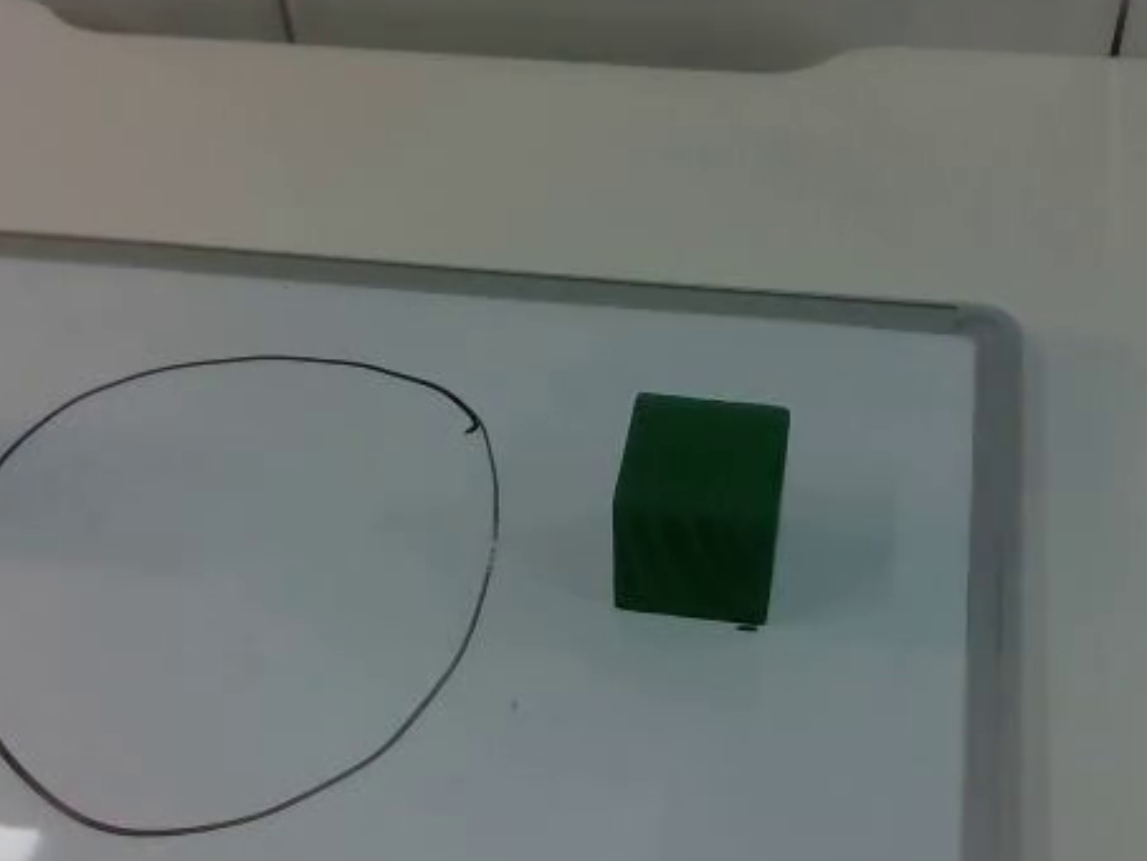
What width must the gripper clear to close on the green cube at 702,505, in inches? About 2in across.
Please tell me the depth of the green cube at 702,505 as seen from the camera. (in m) Its depth is about 0.45m.
